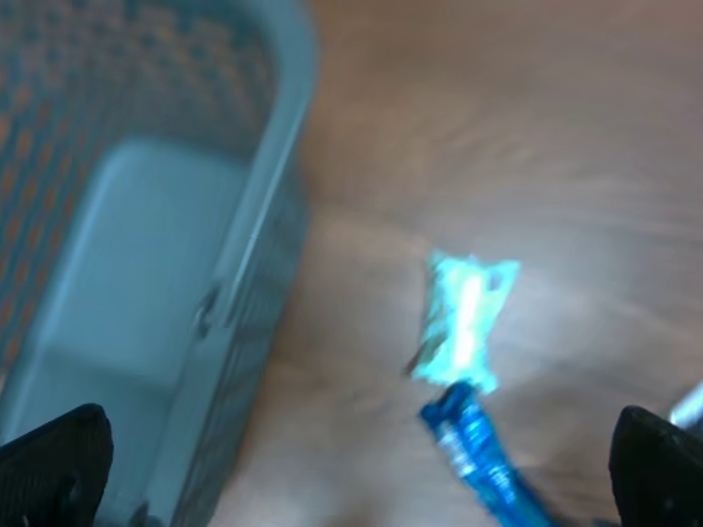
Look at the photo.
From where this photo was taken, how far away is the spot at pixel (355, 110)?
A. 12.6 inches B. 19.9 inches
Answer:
B.
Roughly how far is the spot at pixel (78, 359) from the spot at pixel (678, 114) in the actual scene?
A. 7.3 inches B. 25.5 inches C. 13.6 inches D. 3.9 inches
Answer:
B.
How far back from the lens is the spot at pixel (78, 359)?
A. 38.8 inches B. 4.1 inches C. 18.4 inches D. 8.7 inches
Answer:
C.
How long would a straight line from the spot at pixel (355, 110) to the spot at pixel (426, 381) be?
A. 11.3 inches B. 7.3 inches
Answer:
A.
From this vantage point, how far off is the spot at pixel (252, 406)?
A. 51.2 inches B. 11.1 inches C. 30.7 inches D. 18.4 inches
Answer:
D.
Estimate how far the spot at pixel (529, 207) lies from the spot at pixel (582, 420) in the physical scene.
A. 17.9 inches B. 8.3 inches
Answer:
B.
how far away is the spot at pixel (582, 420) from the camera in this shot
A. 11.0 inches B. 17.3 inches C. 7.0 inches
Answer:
B.
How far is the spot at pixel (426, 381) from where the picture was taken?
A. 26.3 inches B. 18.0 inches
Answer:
B.
